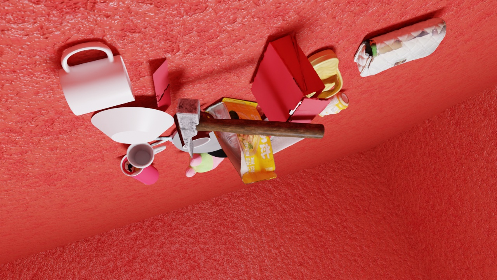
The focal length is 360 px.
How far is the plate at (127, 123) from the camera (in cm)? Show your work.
Opposite edges: (91, 123), (173, 123)
Actual size across the view: about 18.0 cm
Size in the image = 173 - 91 = 82 px
Distance from the camera = focal length * actual size / size in the image = 360 * 18.0 / 82 = 79.0 cm
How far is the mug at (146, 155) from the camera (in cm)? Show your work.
Opposite edges: (127, 149), (165, 149)
Actual size across the view: about 10.7 cm
Size in the image = 165 - 127 = 38 px
Distance from the camera = focal length * actual size / size in the image = 360 * 10.7 / 38 = 101.4 cm
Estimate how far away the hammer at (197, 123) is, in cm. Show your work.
Opposite edges: (176, 107), (322, 137)
Actual size across the view: about 32.1 cm
Size in the image = sqrt((322 - 176)^2 + (137 - 107)^2) = 149 px
Distance from the camera = focal length * actual size / size in the image = 360 * 32.1 / 149 = 77.6 cm
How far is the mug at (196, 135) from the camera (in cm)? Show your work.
Opposite edges: (173, 117), (213, 117)
Actual size across the view: about 10.0 cm
Size in the image = 213 - 173 = 40 px
Distance from the camera = focal length * actual size / size in the image = 360 * 10.0 / 40 = 90.0 cm
